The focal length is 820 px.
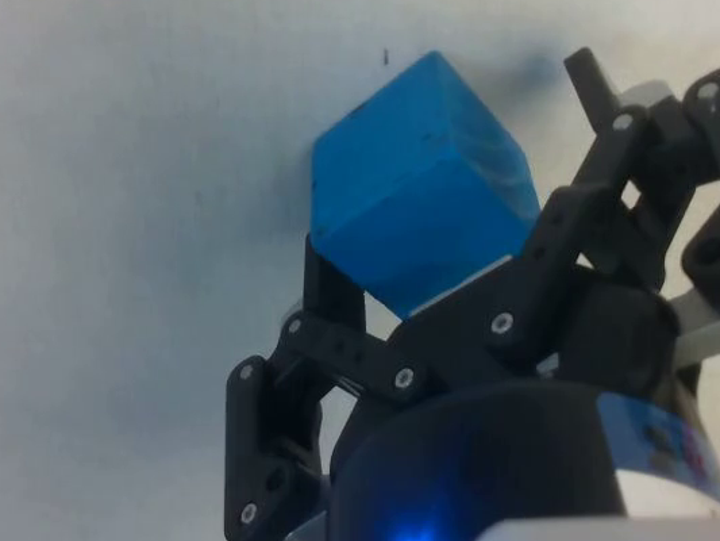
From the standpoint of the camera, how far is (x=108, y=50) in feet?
0.79

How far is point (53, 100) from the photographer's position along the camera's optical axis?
25.1cm

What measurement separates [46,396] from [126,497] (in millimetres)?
84

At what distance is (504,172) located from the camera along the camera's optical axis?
232mm

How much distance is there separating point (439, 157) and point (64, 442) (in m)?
0.25

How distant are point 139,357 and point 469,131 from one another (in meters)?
0.18

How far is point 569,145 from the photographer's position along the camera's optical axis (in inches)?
10.43

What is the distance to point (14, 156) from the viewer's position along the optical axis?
0.27 m

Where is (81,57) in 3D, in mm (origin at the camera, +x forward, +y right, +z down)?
(241, -81, -62)

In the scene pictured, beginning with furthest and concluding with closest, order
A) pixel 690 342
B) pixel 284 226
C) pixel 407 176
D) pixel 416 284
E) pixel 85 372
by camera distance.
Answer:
pixel 85 372 > pixel 284 226 > pixel 416 284 > pixel 407 176 > pixel 690 342

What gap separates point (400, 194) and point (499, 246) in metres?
0.03

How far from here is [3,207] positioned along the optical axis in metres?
0.28

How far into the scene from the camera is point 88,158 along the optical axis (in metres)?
0.27

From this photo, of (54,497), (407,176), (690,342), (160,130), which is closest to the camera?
(690,342)

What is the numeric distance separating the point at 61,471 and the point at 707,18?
33.1 cm

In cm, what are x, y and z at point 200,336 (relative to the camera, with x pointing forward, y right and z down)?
(32.7, -6.4, 2.6)

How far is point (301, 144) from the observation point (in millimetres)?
263

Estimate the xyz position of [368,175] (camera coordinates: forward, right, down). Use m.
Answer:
(0.224, 0.002, -0.026)

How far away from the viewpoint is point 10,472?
392mm

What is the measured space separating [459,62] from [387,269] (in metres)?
0.07

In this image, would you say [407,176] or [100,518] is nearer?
[407,176]

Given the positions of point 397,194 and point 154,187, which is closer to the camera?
point 397,194

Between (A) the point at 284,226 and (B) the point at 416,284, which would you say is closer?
(B) the point at 416,284
